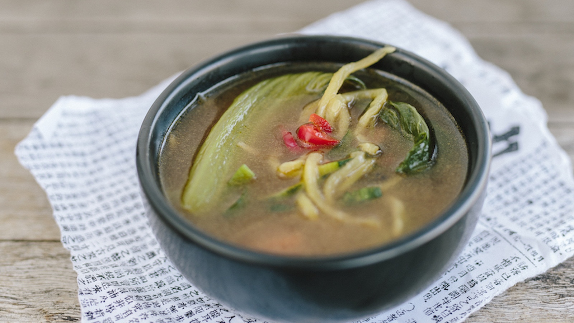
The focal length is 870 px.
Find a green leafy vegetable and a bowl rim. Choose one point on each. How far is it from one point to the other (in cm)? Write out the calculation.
Green leafy vegetable: pixel (238, 130), depth ≈ 40.0 cm
Bowl rim: pixel (308, 262), depth ≈ 31.3 cm
Offset in the image plane ≈ 5.9 cm
Depth offset = 40.0 − 31.3 = 8.7 cm
Distance = √(offset in the image plane² + depth offset²) = √(5.9² + 8.7²) = 10.5 cm
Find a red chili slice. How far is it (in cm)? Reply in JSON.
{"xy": [315, 135], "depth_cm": 38.9}
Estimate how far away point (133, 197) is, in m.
0.453
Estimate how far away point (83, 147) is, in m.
0.481
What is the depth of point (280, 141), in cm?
39.5
